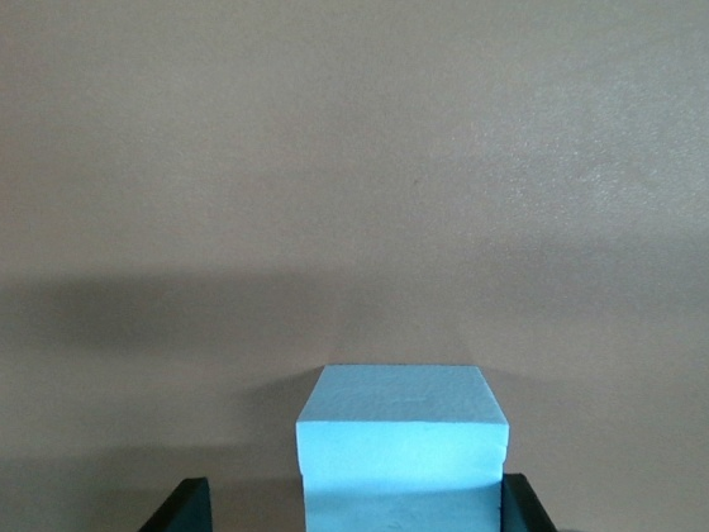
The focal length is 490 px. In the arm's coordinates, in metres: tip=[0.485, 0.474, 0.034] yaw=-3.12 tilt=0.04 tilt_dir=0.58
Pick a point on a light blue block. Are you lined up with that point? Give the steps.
Light blue block: at (403, 443)
Spot straight below the gripper: (355, 484)
Error right in the picture ≈ 0.017 m
Error up in the picture ≈ 0.024 m
Picture right, in the arm's axes = (cos(yaw), sin(yaw)) = (cos(-3.12), sin(-3.12)) = (-1.000, -0.022)
Picture up, in the arm's axes = (-sin(yaw), cos(yaw)) = (0.022, -1.000)
Move = error right × picture right + error up × picture up = 0.017 × (-1.000, -0.022) + 0.024 × (0.022, -1.000) = (-0.016, -0.024) m
New position = tip + move = (0.485, 0.474) + (-0.016, -0.024) = (0.469, 0.450) m
Distance to move = √((-0.016)² + (-0.024)²) = 0.029 m
Lined up (within 0.02 m)? 0.029 ≥ 0.02, so no
